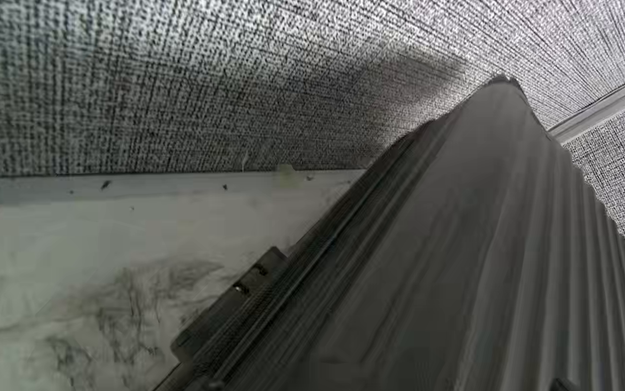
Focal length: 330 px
the spot at (x=214, y=24) z-depth (centimeters): 21.1
foreground pick, the spot at (x=29, y=91) vs the spot at (x=349, y=61): spot at (x=29, y=91)
the spot at (x=135, y=176) depth (centimeters): 28.9
Euclidean the spot at (x=29, y=91)–the spot at (x=214, y=24) (centimeters): 10.2
camera depth of the spot at (x=77, y=239) (centimeters): 25.3
